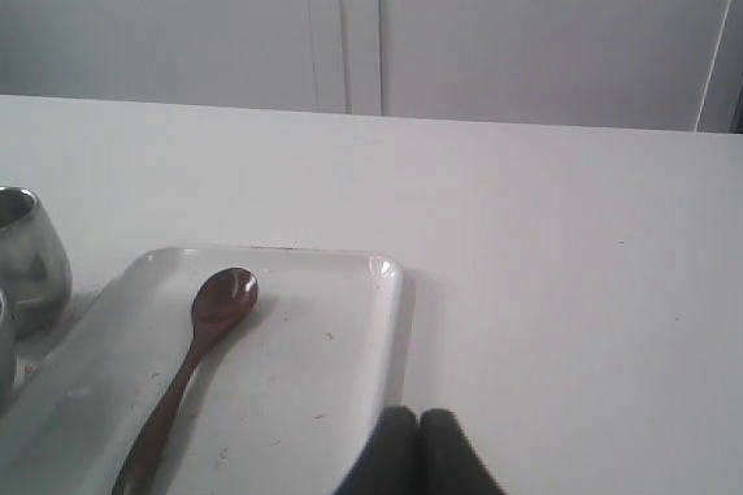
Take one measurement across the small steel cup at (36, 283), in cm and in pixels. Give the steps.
Actual span ≈ 8.7 cm
Edge pixels: (36, 196), (36, 333)
Span in the image = 333 − 196 = 137 px
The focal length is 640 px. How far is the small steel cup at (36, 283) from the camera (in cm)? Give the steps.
Distance from the camera = focal length × actual span / span in the image = 640 × 8.7 / 137 = 40.6 cm
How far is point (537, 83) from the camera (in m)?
1.038
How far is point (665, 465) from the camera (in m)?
0.325
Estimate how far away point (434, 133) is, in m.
0.712
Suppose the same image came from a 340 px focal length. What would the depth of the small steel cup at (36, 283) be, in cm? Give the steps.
Distance from the camera = focal length × actual span / span in the image = 340 × 8.7 / 137 = 21.6 cm
